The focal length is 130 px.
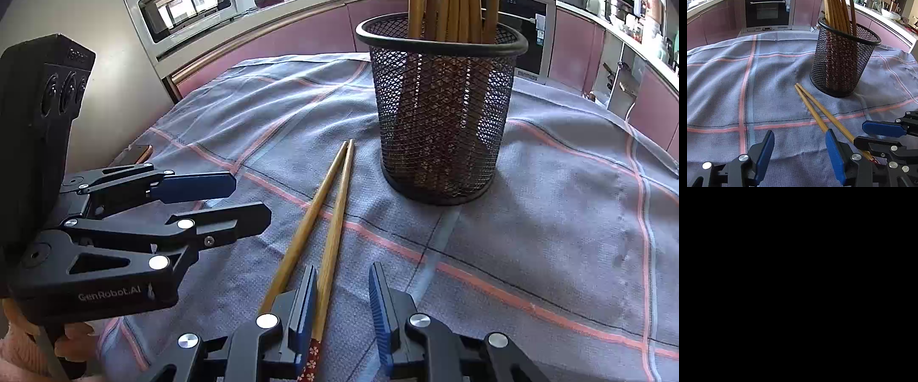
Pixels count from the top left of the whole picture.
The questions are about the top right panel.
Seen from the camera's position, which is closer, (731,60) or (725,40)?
(731,60)

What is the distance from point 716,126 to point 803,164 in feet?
0.37

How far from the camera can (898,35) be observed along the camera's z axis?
582mm

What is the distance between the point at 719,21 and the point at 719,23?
0.073ft

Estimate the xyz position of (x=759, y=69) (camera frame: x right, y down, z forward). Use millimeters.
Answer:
(-72, -40, 206)

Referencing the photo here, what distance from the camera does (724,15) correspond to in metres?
1.05

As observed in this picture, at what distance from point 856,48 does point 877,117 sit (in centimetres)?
10.9

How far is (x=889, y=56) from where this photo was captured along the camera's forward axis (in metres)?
0.33

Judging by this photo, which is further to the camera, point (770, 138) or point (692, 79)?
point (692, 79)

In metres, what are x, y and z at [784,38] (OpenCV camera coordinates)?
(-0.041, -0.130, 0.289)

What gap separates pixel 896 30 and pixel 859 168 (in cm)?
88.0

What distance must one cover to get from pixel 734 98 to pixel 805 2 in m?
2.28

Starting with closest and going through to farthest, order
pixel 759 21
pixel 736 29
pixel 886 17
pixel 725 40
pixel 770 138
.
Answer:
pixel 770 138
pixel 886 17
pixel 725 40
pixel 736 29
pixel 759 21

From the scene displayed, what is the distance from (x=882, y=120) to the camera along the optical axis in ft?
0.56

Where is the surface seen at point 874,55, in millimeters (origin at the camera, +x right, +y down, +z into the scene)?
(199, -108, 310)

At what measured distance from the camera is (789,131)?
144 mm

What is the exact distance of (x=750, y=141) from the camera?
12.8cm

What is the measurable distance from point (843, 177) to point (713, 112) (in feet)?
0.54

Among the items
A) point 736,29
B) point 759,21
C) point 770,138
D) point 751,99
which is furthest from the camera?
point 759,21

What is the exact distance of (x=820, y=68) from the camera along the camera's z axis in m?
0.18

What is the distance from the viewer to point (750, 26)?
1.95m

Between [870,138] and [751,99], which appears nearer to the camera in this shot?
[870,138]
